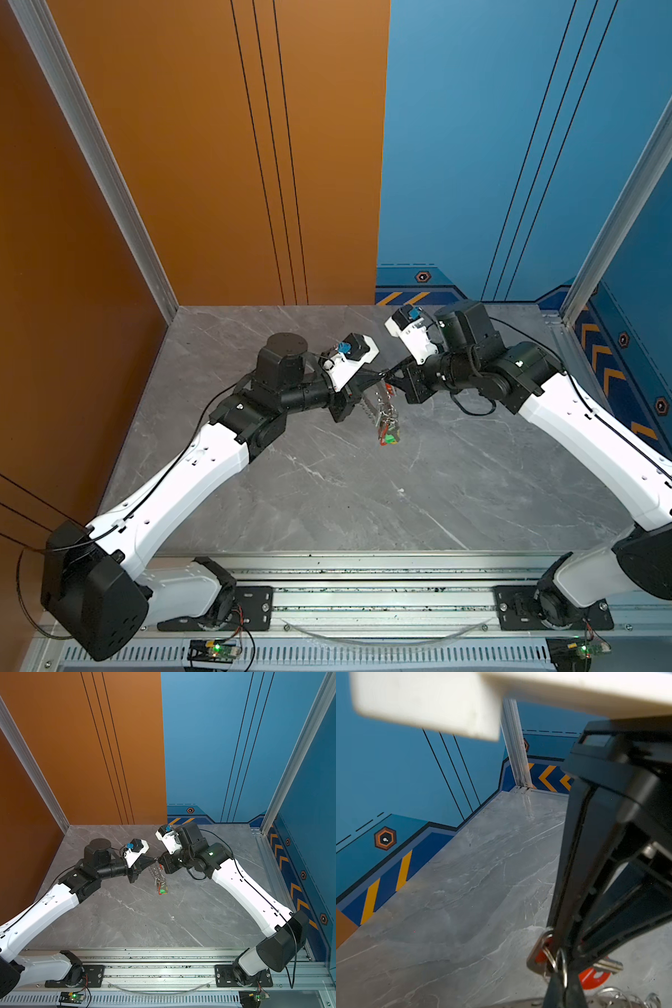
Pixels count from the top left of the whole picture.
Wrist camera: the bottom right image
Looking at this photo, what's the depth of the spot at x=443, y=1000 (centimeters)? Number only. 41.3
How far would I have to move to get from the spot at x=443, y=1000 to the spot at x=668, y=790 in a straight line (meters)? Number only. 0.449
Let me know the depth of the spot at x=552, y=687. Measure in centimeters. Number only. 6.0
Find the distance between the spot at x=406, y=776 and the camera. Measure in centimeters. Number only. 59.8
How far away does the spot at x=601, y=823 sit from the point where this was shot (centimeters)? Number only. 7.8
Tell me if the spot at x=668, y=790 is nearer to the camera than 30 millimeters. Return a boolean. false
